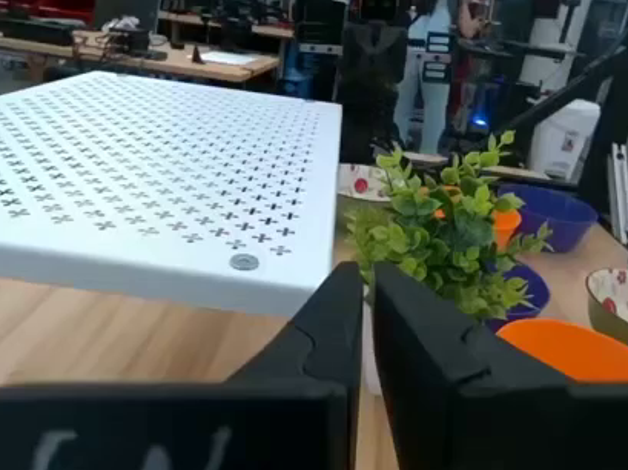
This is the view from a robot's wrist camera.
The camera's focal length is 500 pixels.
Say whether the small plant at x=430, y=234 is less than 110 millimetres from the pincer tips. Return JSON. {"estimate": false}
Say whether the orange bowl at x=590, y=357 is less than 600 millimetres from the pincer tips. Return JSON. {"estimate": true}
